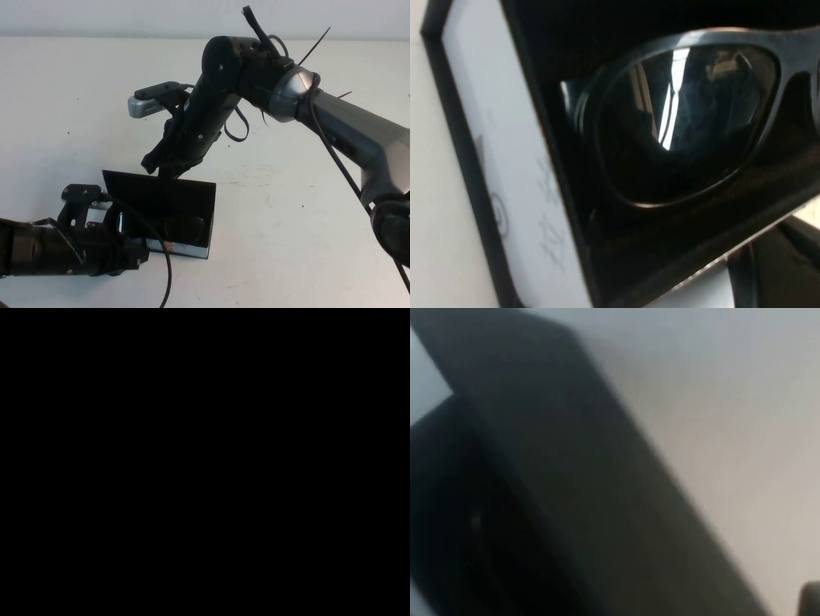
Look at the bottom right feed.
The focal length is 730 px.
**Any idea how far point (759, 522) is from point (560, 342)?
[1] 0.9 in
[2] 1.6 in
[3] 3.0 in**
[3] 3.0 in

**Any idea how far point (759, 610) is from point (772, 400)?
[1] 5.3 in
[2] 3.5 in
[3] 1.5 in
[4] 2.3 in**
[4] 2.3 in

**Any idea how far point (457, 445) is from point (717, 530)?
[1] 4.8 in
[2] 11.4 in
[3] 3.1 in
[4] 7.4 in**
[3] 3.1 in

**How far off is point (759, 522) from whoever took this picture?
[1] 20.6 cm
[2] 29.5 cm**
[1] 20.6 cm

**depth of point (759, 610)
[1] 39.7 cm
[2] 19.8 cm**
[2] 19.8 cm

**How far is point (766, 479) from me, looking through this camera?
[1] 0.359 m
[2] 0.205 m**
[2] 0.205 m

